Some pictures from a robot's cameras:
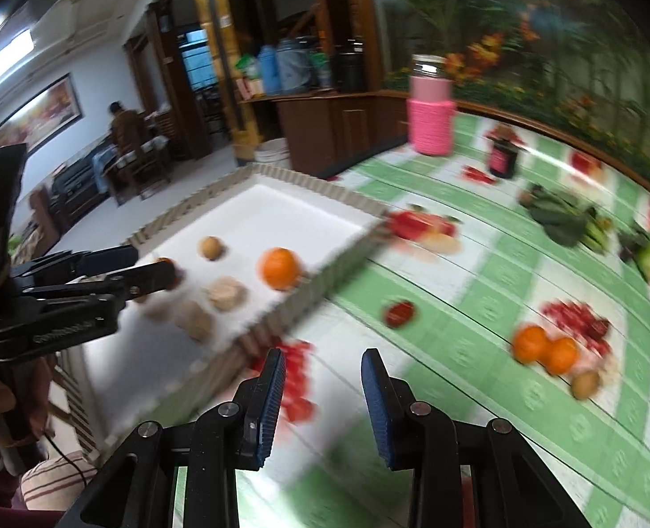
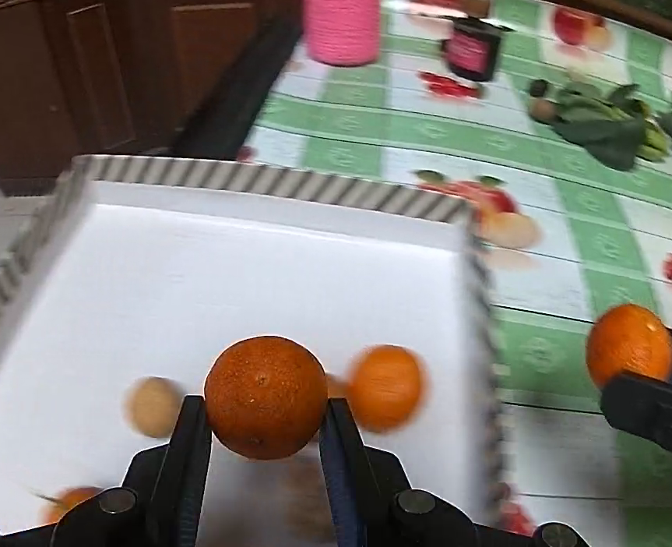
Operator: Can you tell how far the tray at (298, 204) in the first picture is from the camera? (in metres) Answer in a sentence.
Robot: The tray at (298, 204) in the first picture has a depth from the camera of 0.33 metres.
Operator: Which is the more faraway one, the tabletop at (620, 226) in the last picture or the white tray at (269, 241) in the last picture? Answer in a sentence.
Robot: Of the tabletop at (620, 226) in the last picture and the white tray at (269, 241) in the last picture, the camera is farther from the tabletop.
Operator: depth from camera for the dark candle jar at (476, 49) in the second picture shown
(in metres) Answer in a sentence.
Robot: Looking through the camera, the dark candle jar at (476, 49) in the second picture shown is about 0.44 metres away.
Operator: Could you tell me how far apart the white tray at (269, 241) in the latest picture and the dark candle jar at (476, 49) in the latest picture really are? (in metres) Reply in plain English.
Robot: Straight-line distance, the white tray at (269, 241) in the latest picture to the dark candle jar at (476, 49) in the latest picture: 0.33 metres.
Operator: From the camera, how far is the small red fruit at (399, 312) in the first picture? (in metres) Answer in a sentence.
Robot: Judging by eye, the small red fruit at (399, 312) in the first picture is 0.20 metres from the camera.
